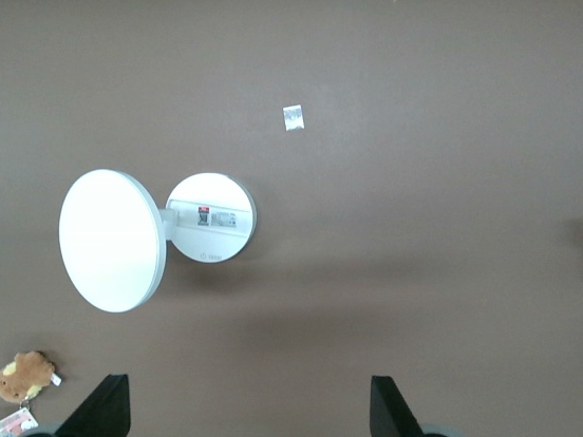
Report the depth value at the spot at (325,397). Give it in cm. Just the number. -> 58.1
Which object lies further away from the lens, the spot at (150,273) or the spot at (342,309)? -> spot at (342,309)
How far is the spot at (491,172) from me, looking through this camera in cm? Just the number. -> 54.3
